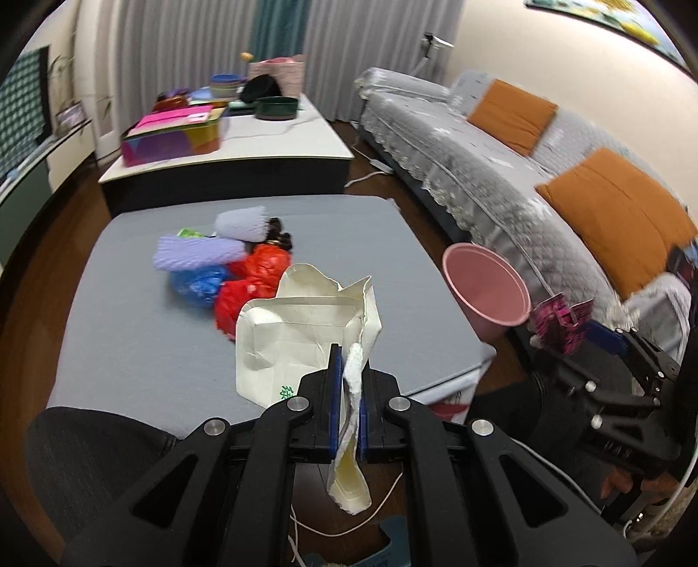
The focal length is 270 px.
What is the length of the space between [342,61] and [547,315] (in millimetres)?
2386

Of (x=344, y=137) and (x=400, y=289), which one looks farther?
(x=344, y=137)

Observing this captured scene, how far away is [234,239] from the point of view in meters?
0.392

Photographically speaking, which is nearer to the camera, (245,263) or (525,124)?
(245,263)

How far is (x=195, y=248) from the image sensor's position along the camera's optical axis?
330 mm

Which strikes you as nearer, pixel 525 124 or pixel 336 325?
pixel 336 325

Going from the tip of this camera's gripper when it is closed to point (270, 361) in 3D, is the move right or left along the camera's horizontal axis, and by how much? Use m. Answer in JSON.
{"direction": "left", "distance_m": 0.039}

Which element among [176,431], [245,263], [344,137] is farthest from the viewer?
[344,137]

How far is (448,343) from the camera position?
38.2cm

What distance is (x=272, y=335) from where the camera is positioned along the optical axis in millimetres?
131

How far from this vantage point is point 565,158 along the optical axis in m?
0.930

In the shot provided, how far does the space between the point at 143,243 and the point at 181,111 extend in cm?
33.2

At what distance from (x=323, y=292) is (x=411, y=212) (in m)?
1.154

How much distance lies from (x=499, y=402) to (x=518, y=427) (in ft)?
0.291

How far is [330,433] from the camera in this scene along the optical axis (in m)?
0.066

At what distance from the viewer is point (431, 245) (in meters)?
1.073

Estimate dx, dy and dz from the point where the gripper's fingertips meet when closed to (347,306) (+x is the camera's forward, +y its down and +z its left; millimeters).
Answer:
(18, -22, 1)

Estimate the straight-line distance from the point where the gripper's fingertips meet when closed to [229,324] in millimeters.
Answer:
230

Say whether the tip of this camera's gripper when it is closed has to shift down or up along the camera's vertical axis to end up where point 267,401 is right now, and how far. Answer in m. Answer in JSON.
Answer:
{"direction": "down", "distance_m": 0.023}

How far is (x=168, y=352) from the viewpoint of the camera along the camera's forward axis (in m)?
0.286

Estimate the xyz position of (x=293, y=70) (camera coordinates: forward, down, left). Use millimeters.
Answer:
(754, -799, 211)

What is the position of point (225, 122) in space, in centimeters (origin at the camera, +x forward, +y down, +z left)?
(50.8, -38.9, 29.9)

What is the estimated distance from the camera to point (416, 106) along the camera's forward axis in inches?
52.31

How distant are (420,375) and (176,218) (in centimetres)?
52.5

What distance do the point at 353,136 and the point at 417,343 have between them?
191.3cm

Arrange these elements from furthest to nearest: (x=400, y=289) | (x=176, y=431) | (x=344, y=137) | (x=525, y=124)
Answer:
(x=344, y=137) → (x=525, y=124) → (x=400, y=289) → (x=176, y=431)

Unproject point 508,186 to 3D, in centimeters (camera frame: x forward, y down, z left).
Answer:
(69.9, -30.8, -49.7)
